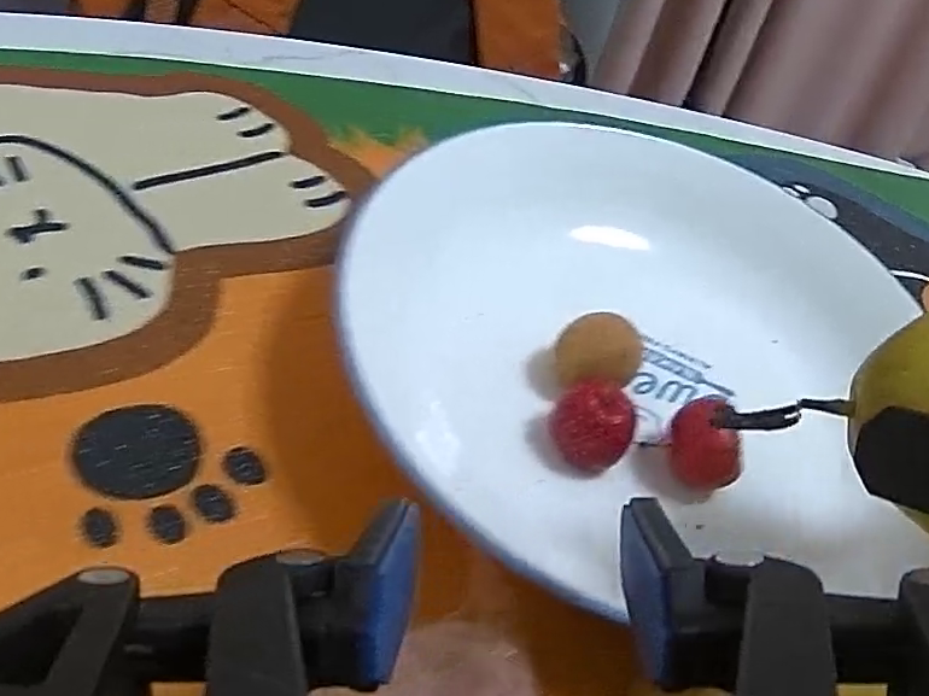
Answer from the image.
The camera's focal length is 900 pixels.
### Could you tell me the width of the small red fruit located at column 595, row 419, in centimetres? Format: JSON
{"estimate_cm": 2.5}

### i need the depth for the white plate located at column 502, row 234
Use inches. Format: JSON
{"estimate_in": 11.8}

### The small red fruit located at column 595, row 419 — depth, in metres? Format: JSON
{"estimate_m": 0.248}

